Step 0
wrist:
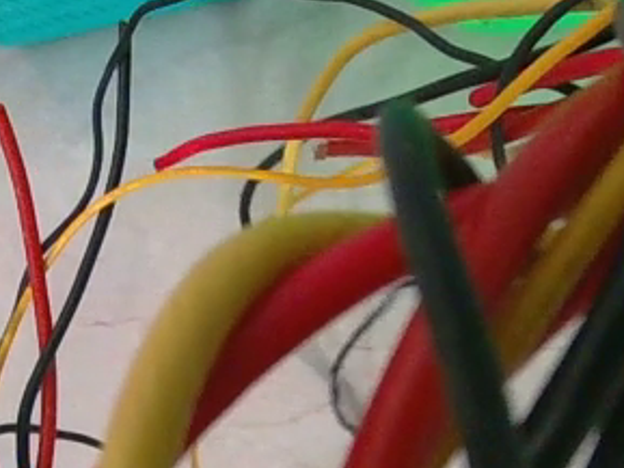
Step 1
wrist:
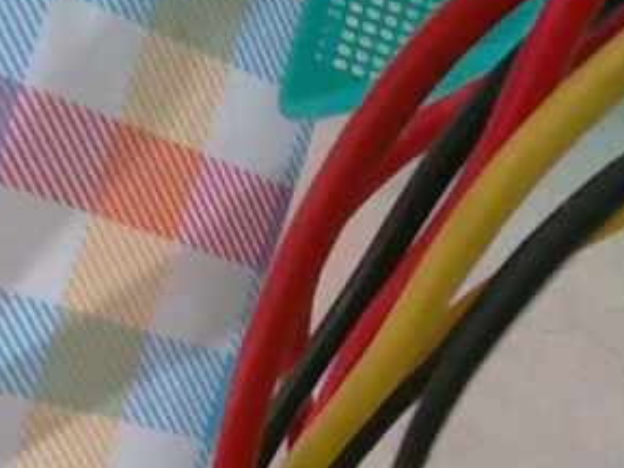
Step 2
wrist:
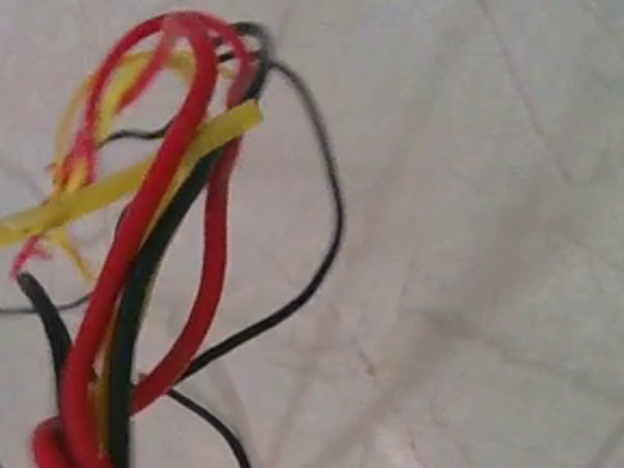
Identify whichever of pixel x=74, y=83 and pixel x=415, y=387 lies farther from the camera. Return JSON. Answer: {"estimate": "pixel x=74, y=83"}
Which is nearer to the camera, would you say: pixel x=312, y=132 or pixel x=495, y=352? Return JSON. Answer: {"estimate": "pixel x=495, y=352"}
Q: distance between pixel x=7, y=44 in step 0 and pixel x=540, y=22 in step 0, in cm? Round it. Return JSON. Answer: {"estimate_cm": 31}
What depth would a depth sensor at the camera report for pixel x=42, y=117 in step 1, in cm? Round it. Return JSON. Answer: {"estimate_cm": 72}
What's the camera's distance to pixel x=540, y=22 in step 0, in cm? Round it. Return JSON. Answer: {"estimate_cm": 22}
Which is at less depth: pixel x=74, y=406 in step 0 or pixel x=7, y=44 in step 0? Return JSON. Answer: {"estimate": "pixel x=74, y=406 in step 0"}
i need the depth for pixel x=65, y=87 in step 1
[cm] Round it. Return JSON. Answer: {"estimate_cm": 73}
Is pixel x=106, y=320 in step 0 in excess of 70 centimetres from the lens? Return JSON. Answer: {"estimate": false}
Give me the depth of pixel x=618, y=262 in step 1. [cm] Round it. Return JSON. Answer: {"estimate_cm": 45}
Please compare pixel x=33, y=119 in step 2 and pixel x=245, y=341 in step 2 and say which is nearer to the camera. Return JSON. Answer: {"estimate": "pixel x=245, y=341 in step 2"}
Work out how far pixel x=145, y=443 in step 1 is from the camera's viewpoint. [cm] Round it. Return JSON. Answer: {"estimate_cm": 78}
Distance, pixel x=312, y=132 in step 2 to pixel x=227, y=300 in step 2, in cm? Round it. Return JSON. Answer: {"estimate_cm": 6}
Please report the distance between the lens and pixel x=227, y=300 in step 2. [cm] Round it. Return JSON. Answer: {"estimate_cm": 26}
